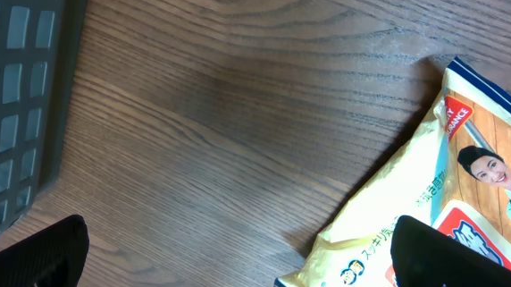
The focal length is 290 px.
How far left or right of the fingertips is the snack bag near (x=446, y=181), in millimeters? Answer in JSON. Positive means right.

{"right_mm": 135}

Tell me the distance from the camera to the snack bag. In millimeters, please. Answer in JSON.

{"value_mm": 182}

